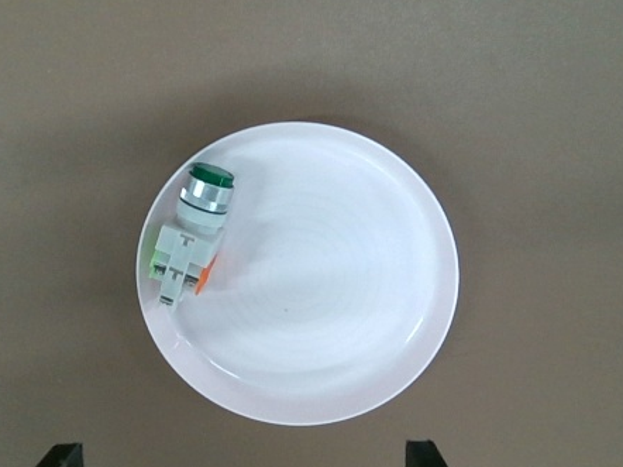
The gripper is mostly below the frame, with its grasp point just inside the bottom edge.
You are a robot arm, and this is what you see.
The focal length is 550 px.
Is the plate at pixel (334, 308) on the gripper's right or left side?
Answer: Right, as far as I can tell.
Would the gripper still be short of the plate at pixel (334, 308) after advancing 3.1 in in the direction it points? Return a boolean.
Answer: true
